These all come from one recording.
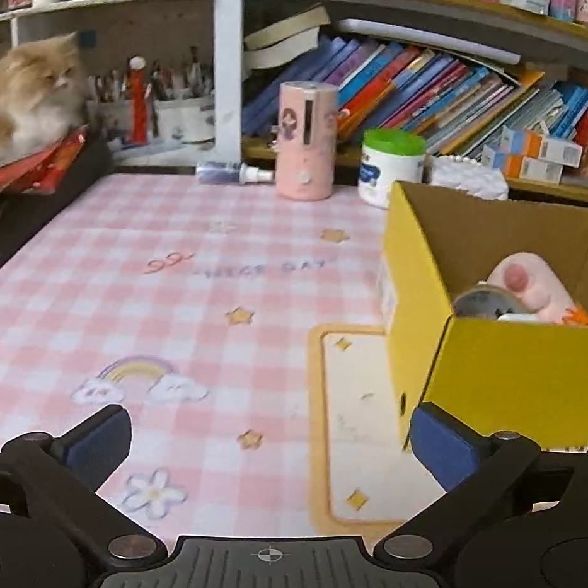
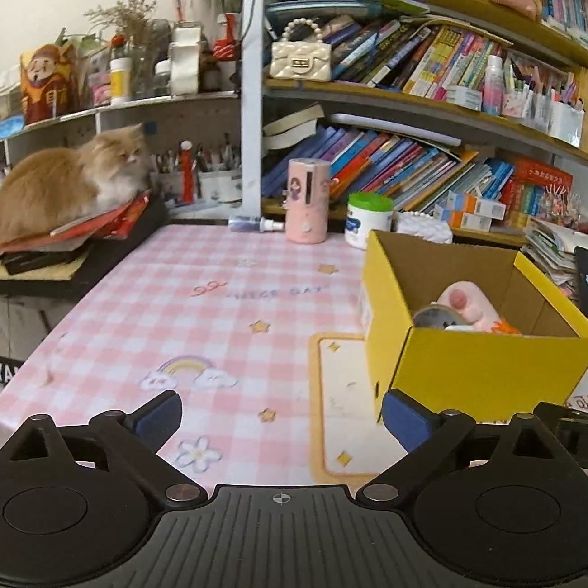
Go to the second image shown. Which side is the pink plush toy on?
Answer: right
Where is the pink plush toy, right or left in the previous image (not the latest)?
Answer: right
